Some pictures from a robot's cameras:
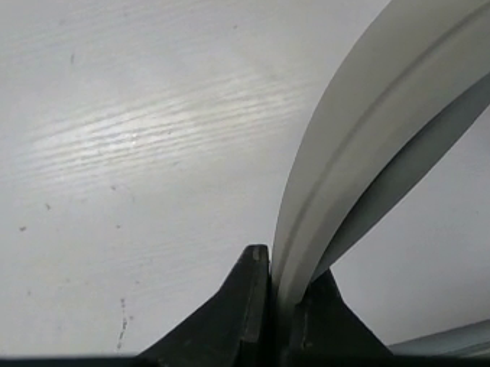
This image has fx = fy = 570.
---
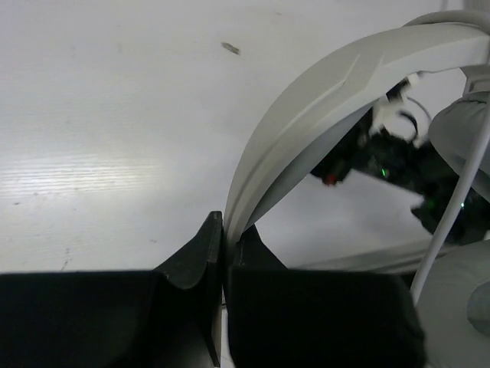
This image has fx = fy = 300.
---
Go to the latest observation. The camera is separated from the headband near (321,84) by 4.0 inches.
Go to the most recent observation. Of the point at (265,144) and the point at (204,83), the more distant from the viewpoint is the point at (204,83).
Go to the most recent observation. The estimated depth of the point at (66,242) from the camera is 16.8 inches.
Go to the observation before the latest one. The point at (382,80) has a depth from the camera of 3.8 inches.
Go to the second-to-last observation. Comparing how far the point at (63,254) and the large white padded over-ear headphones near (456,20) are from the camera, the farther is the point at (63,254).
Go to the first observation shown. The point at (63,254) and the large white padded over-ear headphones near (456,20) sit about 15.9 inches from each other.
